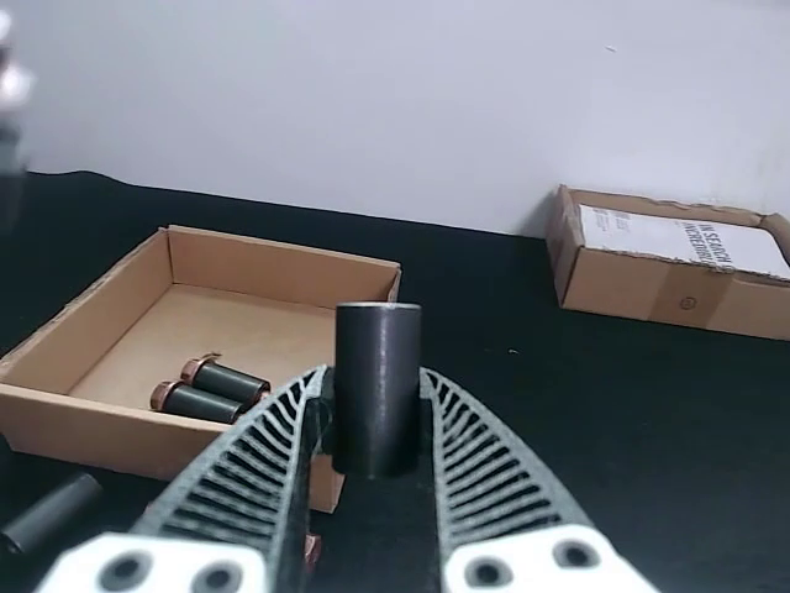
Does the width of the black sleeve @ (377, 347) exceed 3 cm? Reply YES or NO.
NO
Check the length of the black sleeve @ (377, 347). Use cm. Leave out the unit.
3.7
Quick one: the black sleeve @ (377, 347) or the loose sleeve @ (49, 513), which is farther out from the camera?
loose sleeve
